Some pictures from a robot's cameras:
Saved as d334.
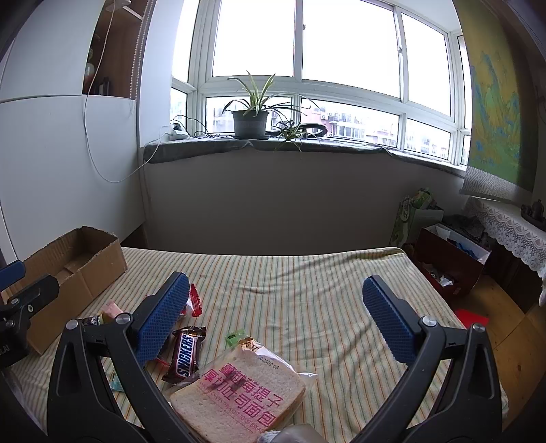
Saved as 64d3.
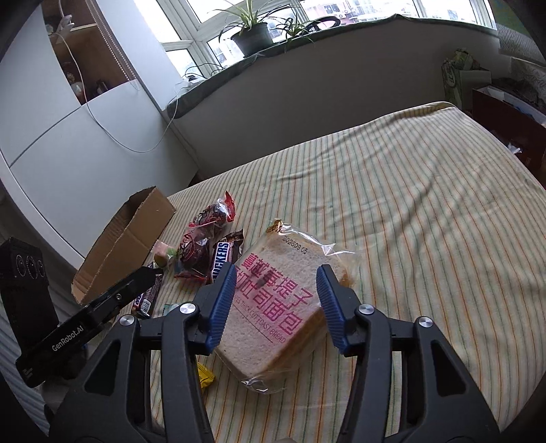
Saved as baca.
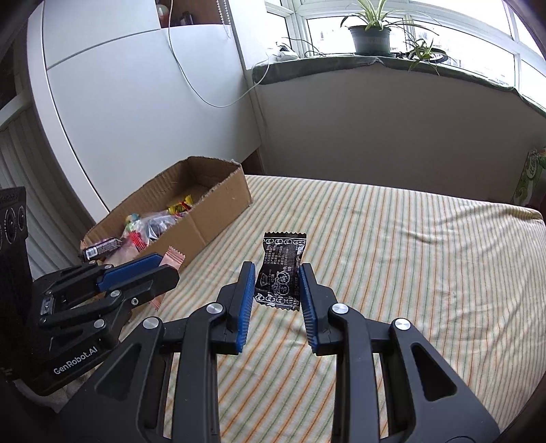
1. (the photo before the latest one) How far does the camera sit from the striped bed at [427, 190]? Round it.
The striped bed at [427, 190] sits about 17 cm away.
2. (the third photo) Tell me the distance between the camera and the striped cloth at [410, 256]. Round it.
19 cm, roughly.
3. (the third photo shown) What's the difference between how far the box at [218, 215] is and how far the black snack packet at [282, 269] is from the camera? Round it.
Roughly 14 cm.
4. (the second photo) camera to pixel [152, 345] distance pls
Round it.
Its depth is about 6 cm.
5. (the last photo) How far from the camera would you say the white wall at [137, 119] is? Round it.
36 cm from the camera.
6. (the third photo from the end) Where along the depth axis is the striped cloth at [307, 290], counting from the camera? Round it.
Its depth is about 31 cm.
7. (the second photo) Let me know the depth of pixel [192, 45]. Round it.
Pixel [192, 45] sits about 101 cm away.
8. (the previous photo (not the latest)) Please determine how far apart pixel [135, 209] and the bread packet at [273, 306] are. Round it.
Just about 47 cm.
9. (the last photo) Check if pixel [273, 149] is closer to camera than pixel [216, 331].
no
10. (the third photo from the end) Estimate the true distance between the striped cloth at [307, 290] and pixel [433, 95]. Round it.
approx 206 cm
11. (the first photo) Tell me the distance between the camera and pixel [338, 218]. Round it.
I'd estimate 82 cm.
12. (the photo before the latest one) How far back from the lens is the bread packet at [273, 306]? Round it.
Maybe 13 cm.
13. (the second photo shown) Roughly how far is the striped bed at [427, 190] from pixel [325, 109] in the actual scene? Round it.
It comes to 60 cm.
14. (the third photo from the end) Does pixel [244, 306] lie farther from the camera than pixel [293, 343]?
yes
